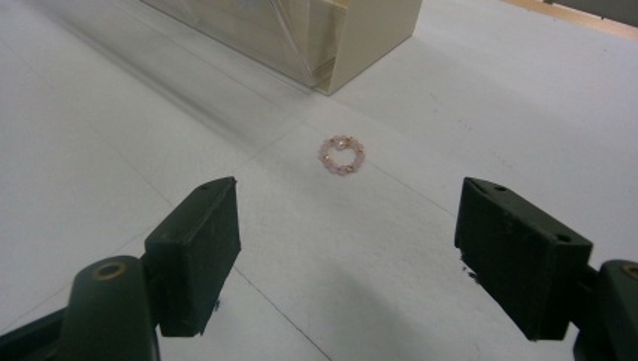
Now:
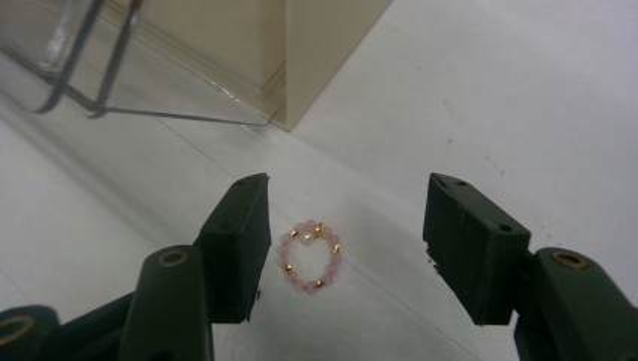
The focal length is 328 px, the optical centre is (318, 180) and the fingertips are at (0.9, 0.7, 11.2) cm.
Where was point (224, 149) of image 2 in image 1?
[284, 100]
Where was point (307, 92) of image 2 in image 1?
[344, 72]
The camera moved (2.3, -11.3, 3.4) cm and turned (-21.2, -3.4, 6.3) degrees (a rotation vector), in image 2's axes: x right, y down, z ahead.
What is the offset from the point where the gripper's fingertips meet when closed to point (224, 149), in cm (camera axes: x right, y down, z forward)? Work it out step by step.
Same point in image 1: (284, 100)
Lens distortion: small
Without the rotation = (284, 100) rotated by (21.2, 3.4, -6.3) degrees = (282, -43)
Parallax in y = -43 - 149 = -192 px
Pixels from centre = -43 - 180 = -223 px
Depth = (focal length * move down - pixels from centre * move ahead) / parallax = (328 * (-11.3) - (-223) * 3.4) / (-192) = (-3706.4 - (-758.2)) / (-192) = -2948.2 / (-192) = 15.4 cm
Right of the camera = (x - centre x) * depth / focal length = (224 - 318) * 15.4 / 328 = -4.4 cm
Down from the camera = (y - centre y) * depth / focal length = (149 - 180) * 15.4 / 328 = -1.5 cm
Offset = (right, down, depth) - fingertips = (-4.4, -1.5, 15.4) - (0.9, 0.7, 11.2) = (-5.3, -2.2, 4.2) cm
Would the fingertips close on that exact spot? no
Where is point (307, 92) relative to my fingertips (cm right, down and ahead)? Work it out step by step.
Same point in image 1: (344, 72)
Lens distortion: small
Without the rotation = (344, 72) rotated by (21.2, 3.4, -6.3) degrees = (350, -95)
Parallax in y = -95 - 92 = -187 px
Pixels from centre = -95 - 180 = -275 px
Depth = (focal length * move down - pixels from centre * move ahead) / parallax = (328 * (-11.3) - (-275) * 3.4) / (-187) = (-3706.4 - (-935)) / (-187) = -2771.4 / (-187) = 14.8 cm
Right of the camera = (x - centre x) * depth / focal length = (307 - 318) * 14.8 / 328 = -0.5 cm
Down from the camera = (y - centre y) * depth / focal length = (92 - 180) * 14.8 / 328 = -4.0 cm
Offset = (right, down, depth) - fingertips = (-0.5, -4.0, 14.8) - (0.9, 0.7, 11.2) = (-1.4, -4.7, 3.6) cm
Would the fingertips close on that exact spot? no
